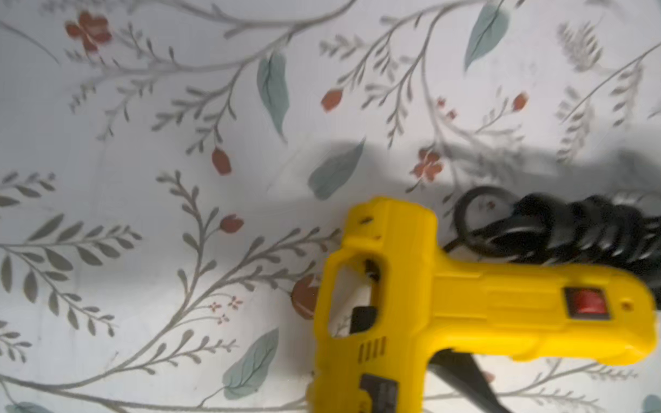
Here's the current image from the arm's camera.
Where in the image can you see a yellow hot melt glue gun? 378,319
